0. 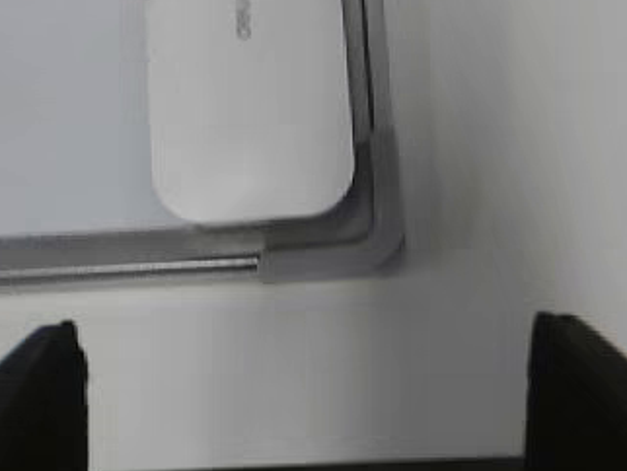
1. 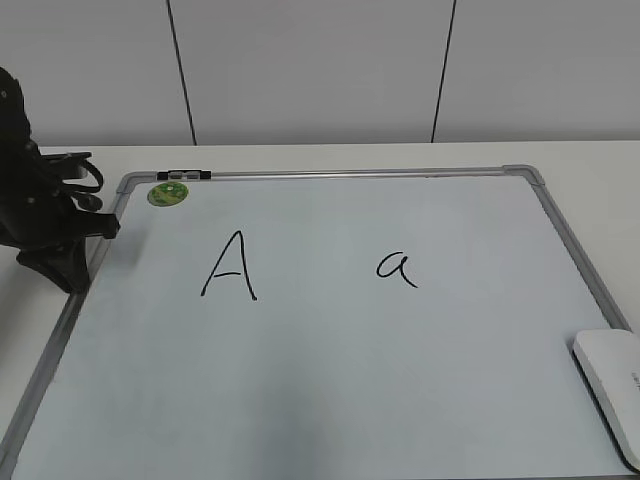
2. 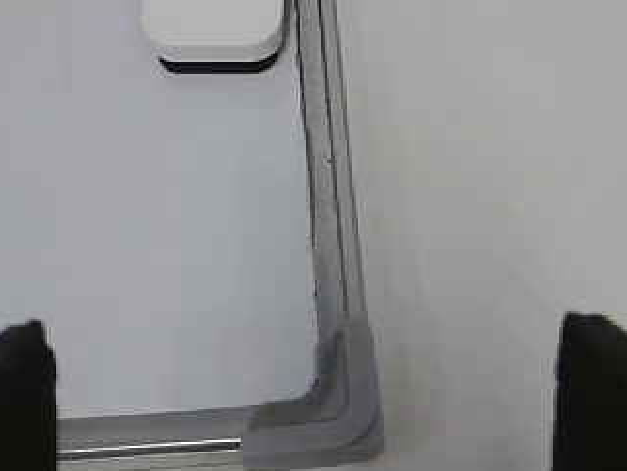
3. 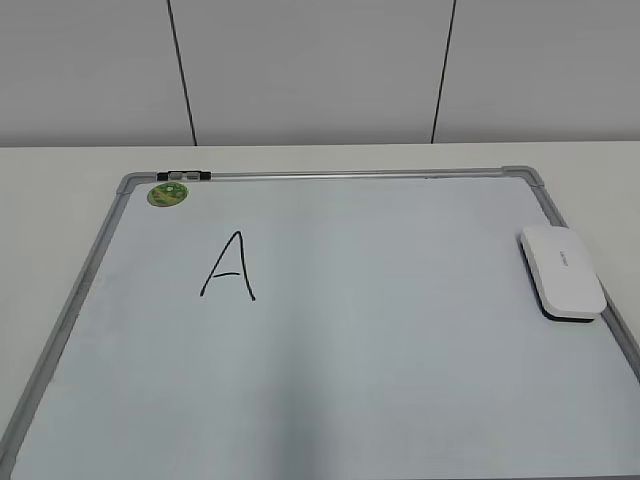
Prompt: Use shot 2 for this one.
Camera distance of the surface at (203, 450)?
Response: Depth: 33.0 centimeters.

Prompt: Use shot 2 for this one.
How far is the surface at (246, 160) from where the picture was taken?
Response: Estimated at 39.6 centimeters.

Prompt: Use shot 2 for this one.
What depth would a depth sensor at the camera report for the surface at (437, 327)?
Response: Looks like 35.8 centimeters.

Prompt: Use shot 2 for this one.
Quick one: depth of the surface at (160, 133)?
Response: Around 40.8 centimeters.

